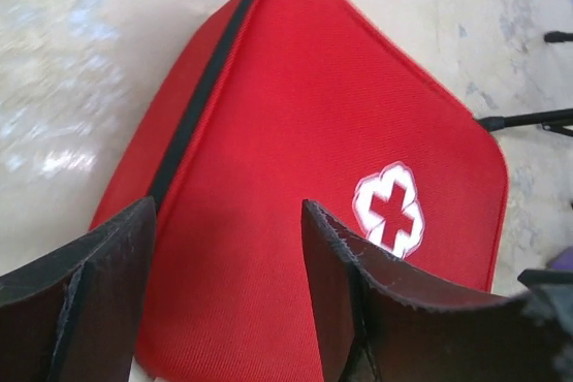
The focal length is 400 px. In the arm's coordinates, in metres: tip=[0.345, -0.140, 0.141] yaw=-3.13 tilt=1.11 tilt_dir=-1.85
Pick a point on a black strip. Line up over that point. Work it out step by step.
Black strip: pixel (191, 119)
Going straight down, the gripper lands at: (199, 208)
Gap right in the image ≈ -0.004 m
Gap up in the image ≈ 0.039 m
Image right, in the arm's axes = (cos(yaw), sin(yaw)) = (cos(-3.13), sin(-3.13)) = (-1.000, -0.012)
Image up, in the arm's axes = (-sin(yaw), cos(yaw)) = (0.012, -1.000)
Move = gap right × image right + gap up × image up = -0.004 × (-1.000, -0.012) + 0.039 × (0.012, -1.000) = (0.004, -0.039) m
Goal = tip + move = (0.345, -0.140) + (0.004, -0.039) = (0.349, -0.179) m
Distance to move = √(0.004² + (-0.039)²) = 0.039 m
Lined up to begin with (within 0.02 m)? 0.039 ≥ 0.02, so no
